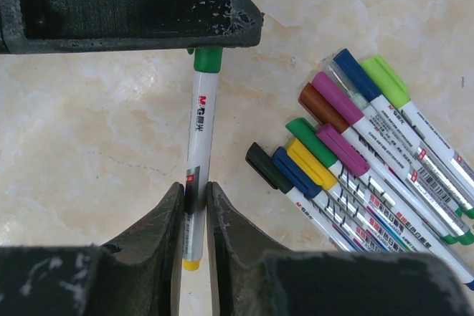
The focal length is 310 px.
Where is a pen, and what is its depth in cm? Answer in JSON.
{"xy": [391, 86], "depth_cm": 20.9}
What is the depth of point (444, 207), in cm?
19.2
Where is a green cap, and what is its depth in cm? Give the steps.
Location: (299, 126)
Endpoints: (293, 120), (334, 163)
Apparent size = √((334 - 293)² + (163 - 120)²) = 59 px
Actual size ≈ 4.1 cm
Distance from the camera = focal length · actual size / apparent size = 310 · 4.1 / 59 = 21.5 cm
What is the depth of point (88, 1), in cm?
9.6
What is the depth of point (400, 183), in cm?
20.3
